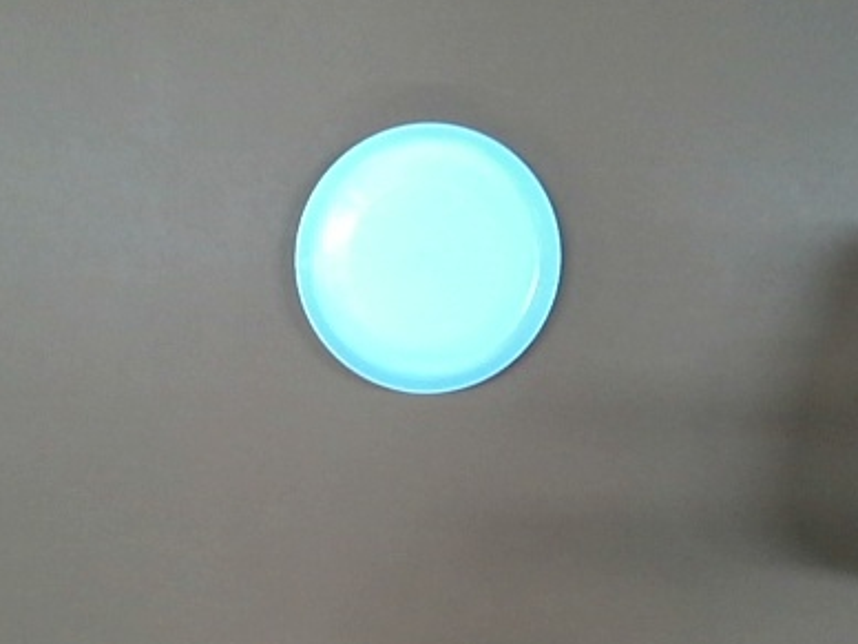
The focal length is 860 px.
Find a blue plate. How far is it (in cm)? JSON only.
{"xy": [427, 262], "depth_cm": 61.1}
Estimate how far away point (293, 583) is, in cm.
66.2
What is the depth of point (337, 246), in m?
0.611
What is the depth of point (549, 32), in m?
0.586
